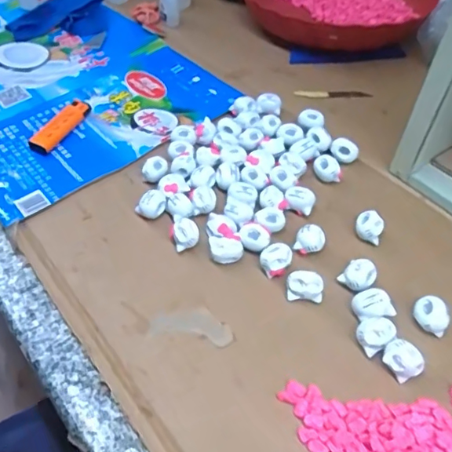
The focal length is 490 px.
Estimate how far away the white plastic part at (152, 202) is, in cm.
43.7
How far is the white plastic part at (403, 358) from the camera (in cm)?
32.6
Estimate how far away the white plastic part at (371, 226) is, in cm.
41.0
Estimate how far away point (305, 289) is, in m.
0.362
